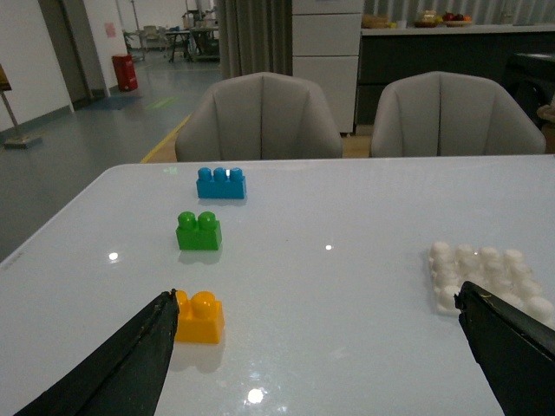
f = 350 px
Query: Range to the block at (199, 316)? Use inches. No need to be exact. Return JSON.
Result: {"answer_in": 15}
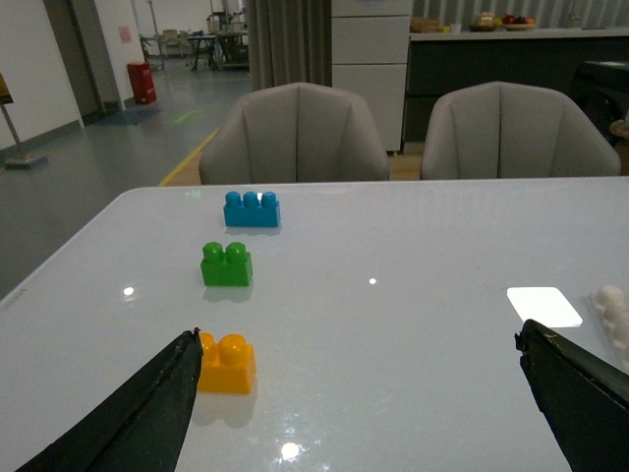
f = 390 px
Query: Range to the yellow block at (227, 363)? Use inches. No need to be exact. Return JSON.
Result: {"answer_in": 15}
